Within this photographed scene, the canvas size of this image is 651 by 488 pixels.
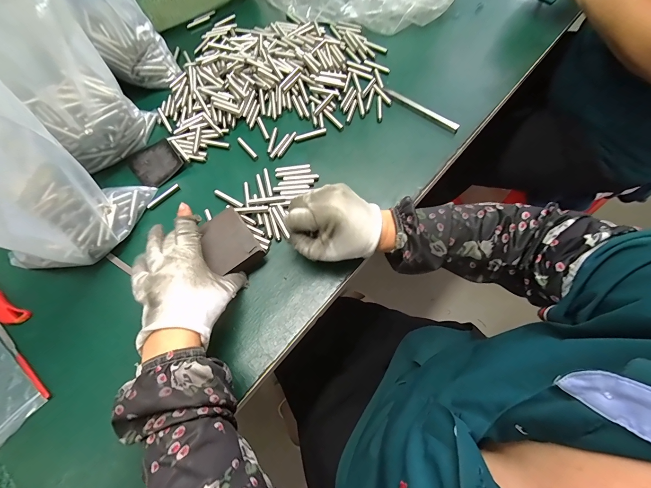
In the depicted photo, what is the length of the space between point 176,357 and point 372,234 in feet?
0.683

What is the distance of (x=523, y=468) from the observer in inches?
7.48

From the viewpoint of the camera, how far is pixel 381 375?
1.647 feet

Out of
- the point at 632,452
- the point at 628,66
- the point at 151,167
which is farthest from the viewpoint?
the point at 628,66

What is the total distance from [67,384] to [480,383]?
0.408 m

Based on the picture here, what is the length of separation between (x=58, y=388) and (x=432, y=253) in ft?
1.373

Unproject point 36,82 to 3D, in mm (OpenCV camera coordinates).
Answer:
(-299, -167, 312)

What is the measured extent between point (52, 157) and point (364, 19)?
21.69 inches

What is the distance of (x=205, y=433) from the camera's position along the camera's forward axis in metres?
0.219

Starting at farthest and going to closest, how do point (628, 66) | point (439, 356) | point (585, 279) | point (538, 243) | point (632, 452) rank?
point (628, 66) → point (439, 356) → point (538, 243) → point (585, 279) → point (632, 452)

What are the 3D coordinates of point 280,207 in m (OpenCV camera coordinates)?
(-0.057, -0.047, 0.385)

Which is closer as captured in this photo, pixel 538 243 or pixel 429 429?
pixel 429 429

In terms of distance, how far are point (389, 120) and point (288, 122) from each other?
156mm

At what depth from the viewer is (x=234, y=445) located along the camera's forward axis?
0.236 metres

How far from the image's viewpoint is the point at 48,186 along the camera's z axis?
284mm

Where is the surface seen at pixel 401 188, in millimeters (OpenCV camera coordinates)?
(104, -76, 411)

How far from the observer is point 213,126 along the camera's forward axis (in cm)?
45.4

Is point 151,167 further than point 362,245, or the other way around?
point 151,167

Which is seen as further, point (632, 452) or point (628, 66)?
point (628, 66)

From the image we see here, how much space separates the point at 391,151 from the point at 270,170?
179 millimetres

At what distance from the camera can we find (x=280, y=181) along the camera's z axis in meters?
0.412

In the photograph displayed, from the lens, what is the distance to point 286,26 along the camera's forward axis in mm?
572

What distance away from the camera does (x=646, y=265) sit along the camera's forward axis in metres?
0.217
